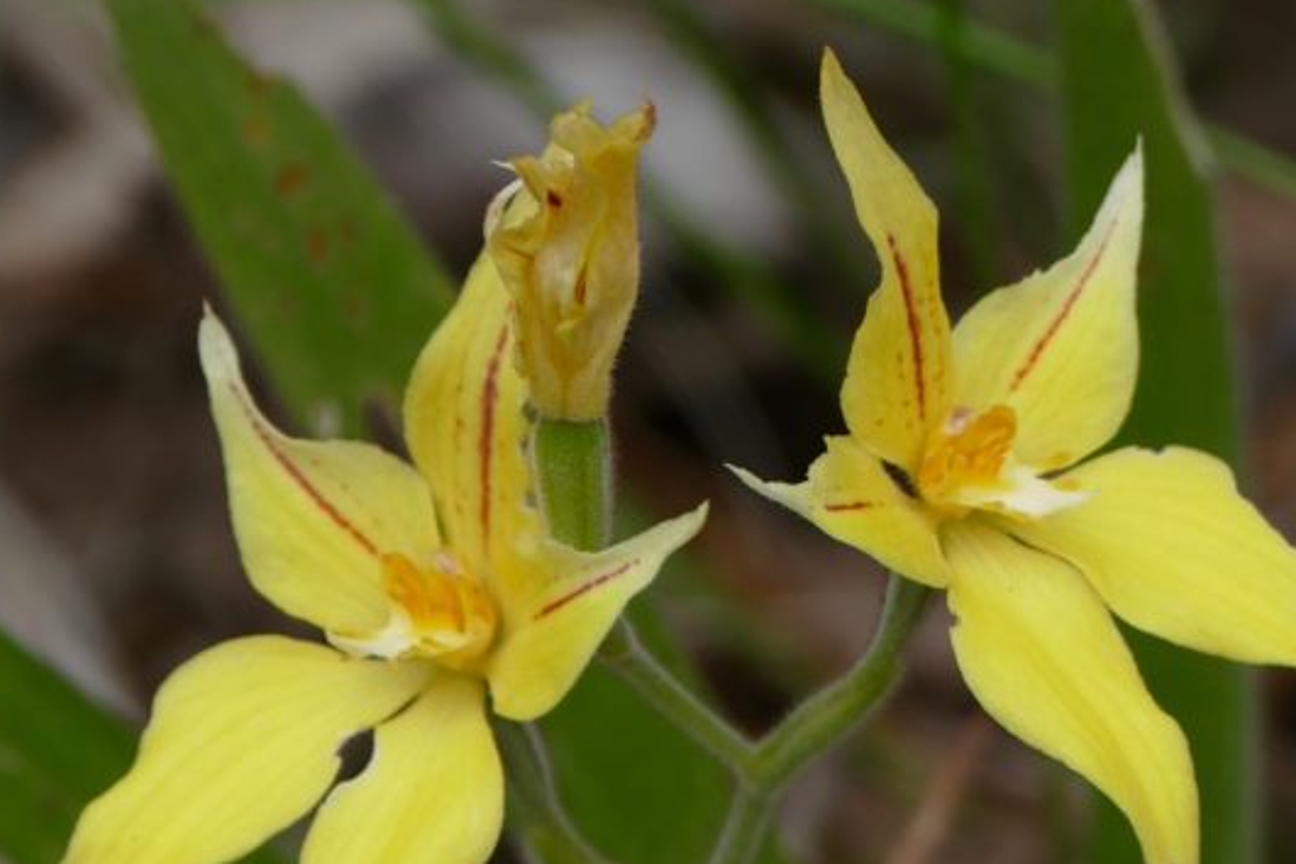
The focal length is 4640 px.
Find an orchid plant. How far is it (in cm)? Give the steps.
Position in the image: (543, 606)
Opposite edges: (81, 823), (1221, 464)
Apparent size = sqrt((1221 - 81)^2 + (823 - 464)^2) = 1195 px
True size: about 5.7 cm
Depth = focal length * true size / apparent size = 4640 * 5.7 / 1195 = 22.1 cm
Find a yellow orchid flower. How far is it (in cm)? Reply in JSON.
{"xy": [347, 704], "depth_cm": 22.5}
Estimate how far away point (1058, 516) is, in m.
0.23
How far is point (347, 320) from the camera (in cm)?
26.8
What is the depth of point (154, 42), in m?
0.26
